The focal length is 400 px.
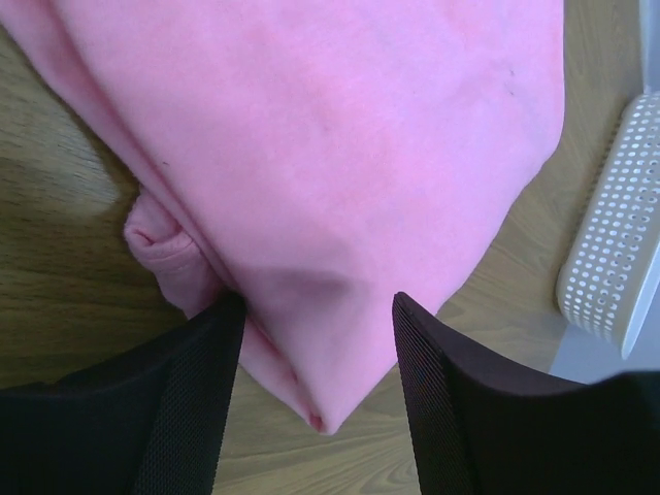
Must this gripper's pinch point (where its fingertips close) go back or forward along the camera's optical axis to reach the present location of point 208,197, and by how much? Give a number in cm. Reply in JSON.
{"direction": "back", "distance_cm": 3.8}

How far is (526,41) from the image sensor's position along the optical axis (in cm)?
21.8

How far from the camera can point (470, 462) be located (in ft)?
0.225

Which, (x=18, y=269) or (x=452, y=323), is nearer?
(x=18, y=269)

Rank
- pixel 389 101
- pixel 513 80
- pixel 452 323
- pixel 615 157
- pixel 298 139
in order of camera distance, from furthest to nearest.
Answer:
pixel 615 157 > pixel 452 323 > pixel 513 80 > pixel 389 101 > pixel 298 139

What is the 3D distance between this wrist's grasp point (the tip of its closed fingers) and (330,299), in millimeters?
5

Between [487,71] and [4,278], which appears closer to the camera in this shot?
[4,278]

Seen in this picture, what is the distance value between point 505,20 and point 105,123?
196mm

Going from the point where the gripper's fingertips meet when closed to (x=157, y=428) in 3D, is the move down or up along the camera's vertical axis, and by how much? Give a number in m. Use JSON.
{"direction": "down", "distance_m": 0.018}

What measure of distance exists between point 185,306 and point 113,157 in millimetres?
51

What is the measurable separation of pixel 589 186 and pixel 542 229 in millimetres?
150

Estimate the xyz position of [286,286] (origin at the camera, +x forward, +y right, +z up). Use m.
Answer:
(0.136, -0.016, -0.011)

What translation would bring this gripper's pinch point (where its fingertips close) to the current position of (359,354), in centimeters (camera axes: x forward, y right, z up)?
(1.8, 1.7, -2.6)

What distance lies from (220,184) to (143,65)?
34mm

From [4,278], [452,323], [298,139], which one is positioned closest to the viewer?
[4,278]

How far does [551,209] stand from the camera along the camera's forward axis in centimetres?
40.7

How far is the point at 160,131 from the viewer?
0.328 ft

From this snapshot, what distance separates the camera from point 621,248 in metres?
0.451

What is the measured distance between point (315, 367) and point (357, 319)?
0.026 meters

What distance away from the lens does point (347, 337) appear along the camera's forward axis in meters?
0.160

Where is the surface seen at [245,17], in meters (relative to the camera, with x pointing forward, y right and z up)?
(0.109, -0.024, 0.064)

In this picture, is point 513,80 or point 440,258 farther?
point 513,80

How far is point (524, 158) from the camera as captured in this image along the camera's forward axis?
0.768 ft

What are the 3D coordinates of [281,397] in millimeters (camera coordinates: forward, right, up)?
(165, -21, -59)

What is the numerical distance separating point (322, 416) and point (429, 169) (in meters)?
0.113

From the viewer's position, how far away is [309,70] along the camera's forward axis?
125 millimetres

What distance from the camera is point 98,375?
2.97 inches
